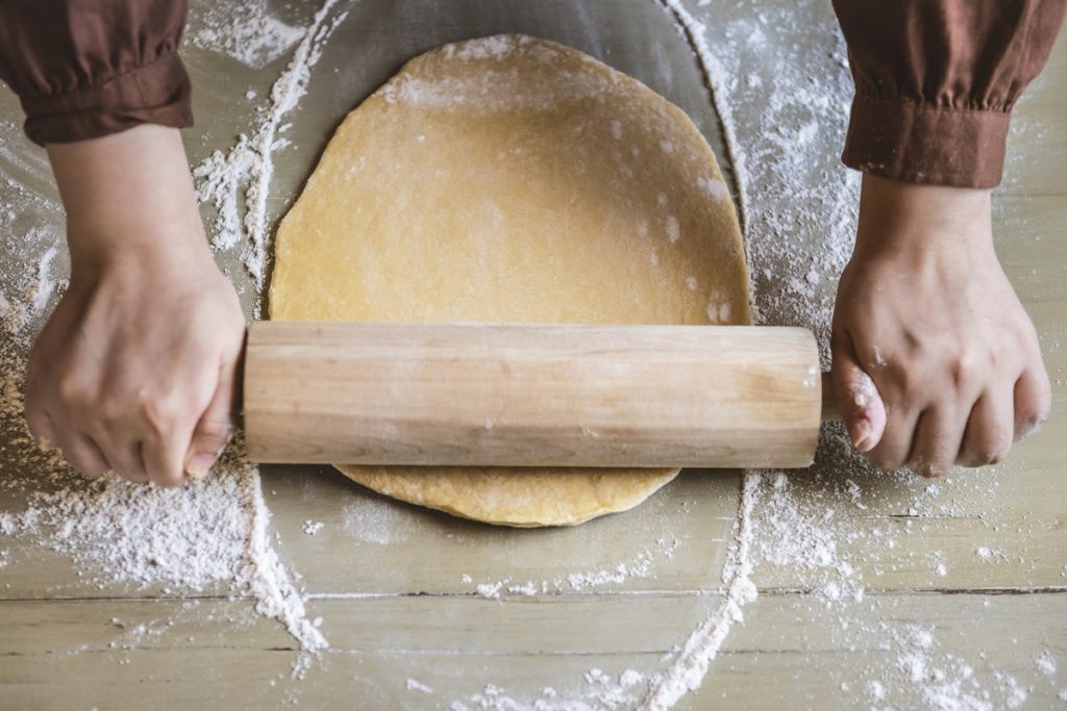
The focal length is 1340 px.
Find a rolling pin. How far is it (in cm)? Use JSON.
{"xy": [534, 395], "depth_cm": 56.8}
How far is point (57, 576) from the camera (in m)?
0.613
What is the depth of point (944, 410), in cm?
58.2
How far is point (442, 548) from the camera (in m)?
0.623
